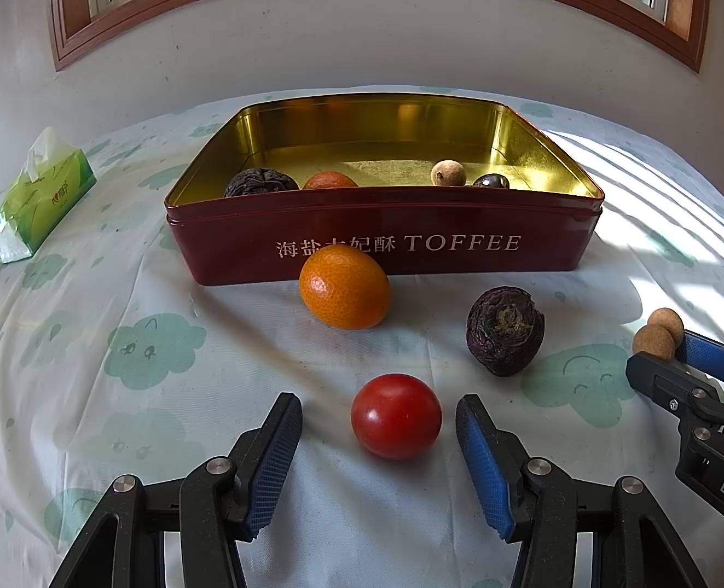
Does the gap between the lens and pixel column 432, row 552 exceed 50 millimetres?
Yes
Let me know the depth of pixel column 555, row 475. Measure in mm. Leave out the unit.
65
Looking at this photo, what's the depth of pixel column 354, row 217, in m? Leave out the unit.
0.147
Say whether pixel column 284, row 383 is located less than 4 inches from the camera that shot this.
No
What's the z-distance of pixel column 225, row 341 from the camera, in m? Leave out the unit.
0.147
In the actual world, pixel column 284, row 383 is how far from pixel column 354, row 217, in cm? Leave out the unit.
7.7
